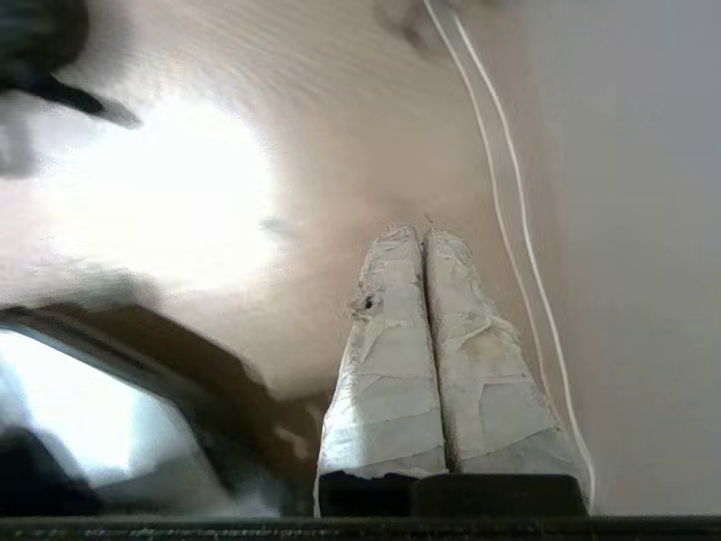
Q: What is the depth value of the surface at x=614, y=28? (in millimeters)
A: 555
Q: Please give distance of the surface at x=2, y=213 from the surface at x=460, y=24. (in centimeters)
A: 66.5
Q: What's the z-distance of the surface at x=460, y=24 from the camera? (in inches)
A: 26.9
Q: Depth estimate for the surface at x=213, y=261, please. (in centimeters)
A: 66.8
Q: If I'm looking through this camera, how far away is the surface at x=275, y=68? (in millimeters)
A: 660
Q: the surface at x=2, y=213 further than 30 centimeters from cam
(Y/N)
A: Y.
